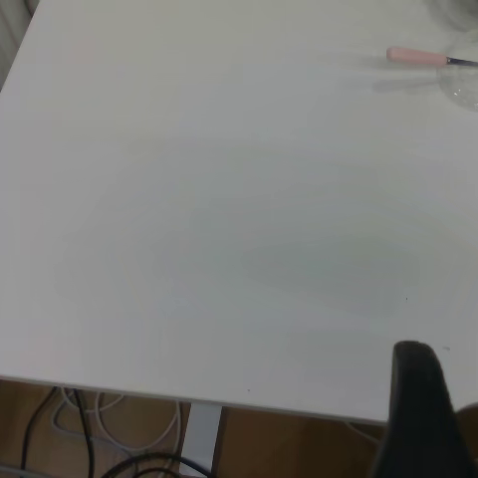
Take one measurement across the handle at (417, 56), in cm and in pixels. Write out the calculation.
Real size ≈ 5.8 cm
Endpoints: (386, 52), (446, 61)
Size in pixels = √((446 - 386)² + (61 - 52)²) = 61 px
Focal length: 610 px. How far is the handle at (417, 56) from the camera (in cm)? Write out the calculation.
Distance from the camera = focal length · real size / size in pixels = 610 · 5.8 / 61 = 58.0 cm
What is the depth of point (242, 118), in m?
0.559
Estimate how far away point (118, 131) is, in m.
0.547
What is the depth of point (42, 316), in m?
0.473
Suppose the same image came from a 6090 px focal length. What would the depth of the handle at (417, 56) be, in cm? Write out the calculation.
Distance from the camera = focal length · real size / size in pixels = 6090 · 5.8 / 61 = 579.0 cm
